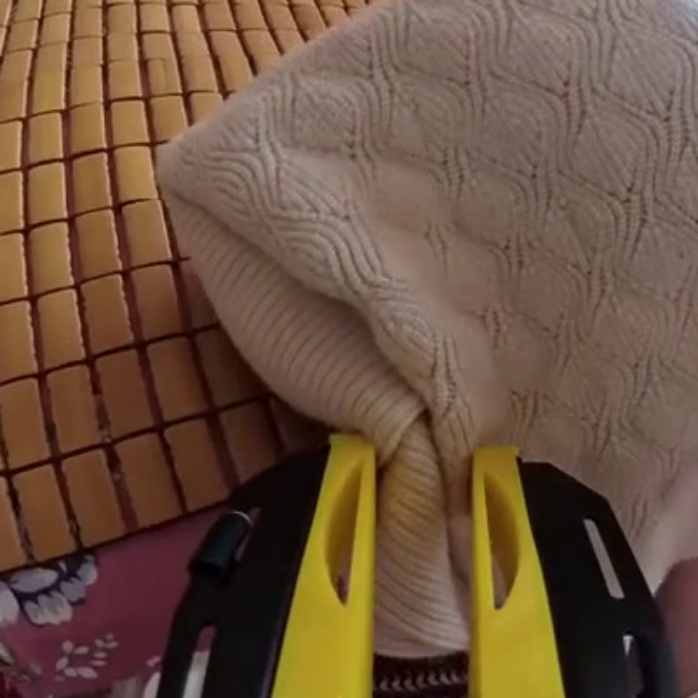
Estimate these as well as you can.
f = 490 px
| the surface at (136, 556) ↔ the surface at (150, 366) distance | 0.09 m |
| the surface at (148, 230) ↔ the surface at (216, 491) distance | 0.15 m |
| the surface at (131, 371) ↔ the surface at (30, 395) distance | 0.05 m |
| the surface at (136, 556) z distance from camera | 0.21 m |
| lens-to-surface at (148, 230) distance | 0.27 m |
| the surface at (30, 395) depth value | 0.22 m |
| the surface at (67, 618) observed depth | 0.20 m |
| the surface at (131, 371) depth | 0.24 m |
